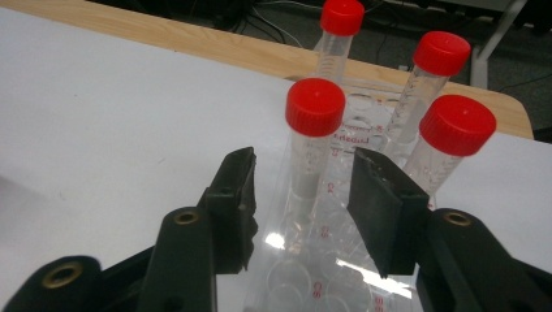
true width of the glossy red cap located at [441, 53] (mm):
20
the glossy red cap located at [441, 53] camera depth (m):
0.120
